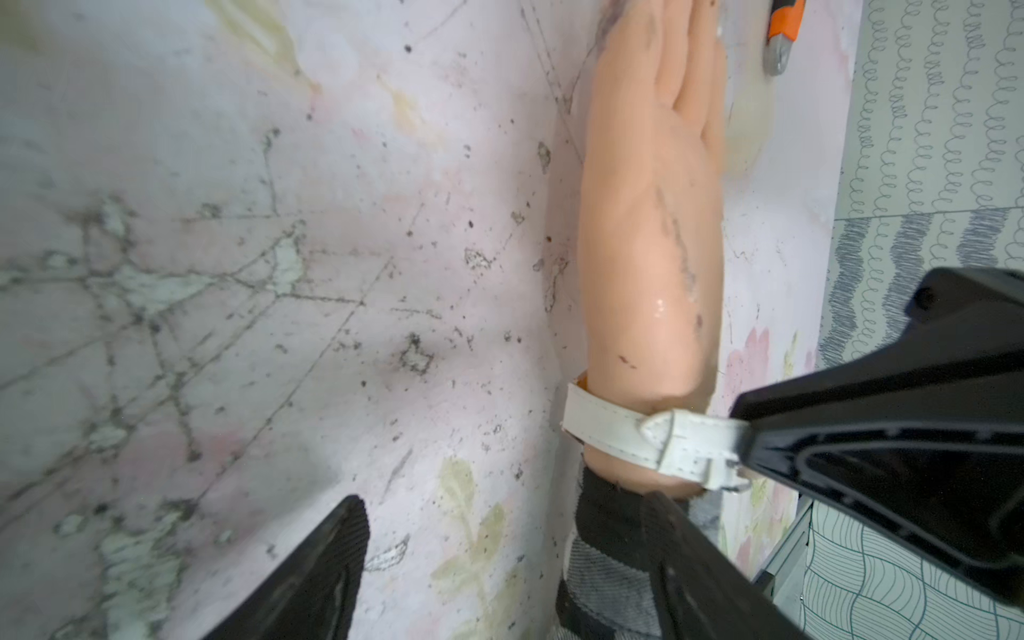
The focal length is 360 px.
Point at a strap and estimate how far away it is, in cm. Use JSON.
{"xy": [680, 443], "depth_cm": 10.5}
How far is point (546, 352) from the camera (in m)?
0.15
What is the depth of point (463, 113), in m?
0.12
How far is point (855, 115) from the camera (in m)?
0.49
